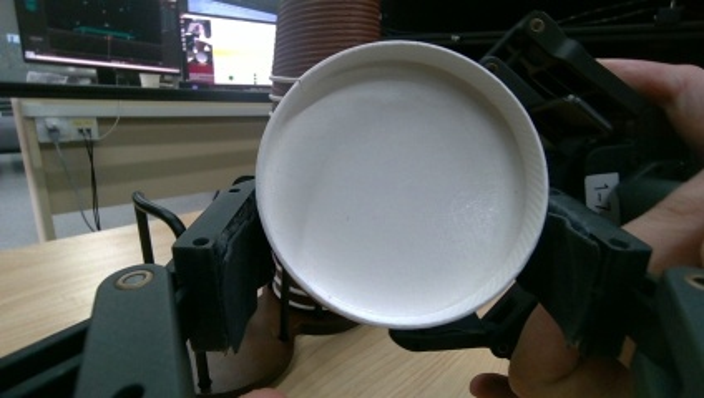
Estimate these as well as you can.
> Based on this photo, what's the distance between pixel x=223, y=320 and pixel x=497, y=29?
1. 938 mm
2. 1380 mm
2
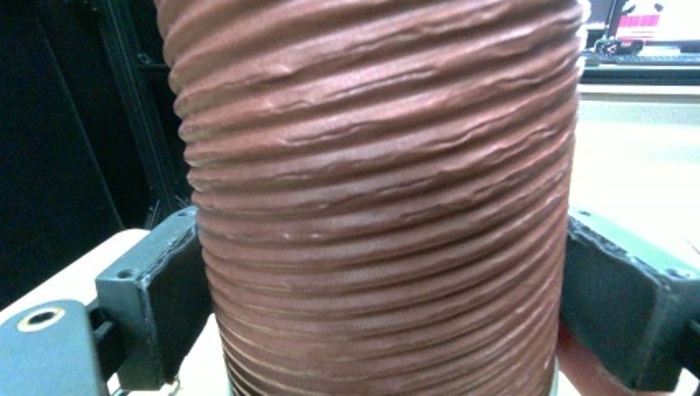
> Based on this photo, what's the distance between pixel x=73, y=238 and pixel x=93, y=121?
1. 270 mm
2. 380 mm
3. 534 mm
2
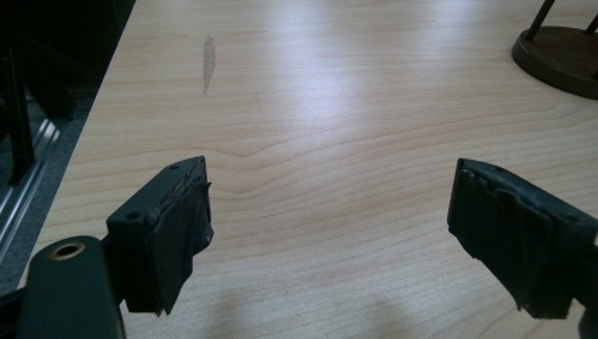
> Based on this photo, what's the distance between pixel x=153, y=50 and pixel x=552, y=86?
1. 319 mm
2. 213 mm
1
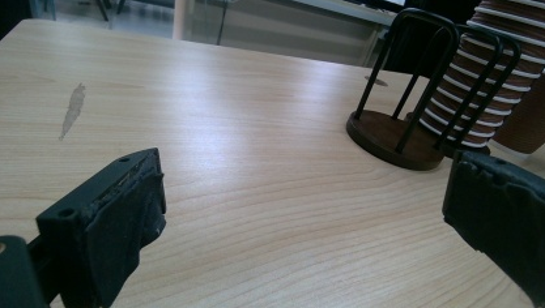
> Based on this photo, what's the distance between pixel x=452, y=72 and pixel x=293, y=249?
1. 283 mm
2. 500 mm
1
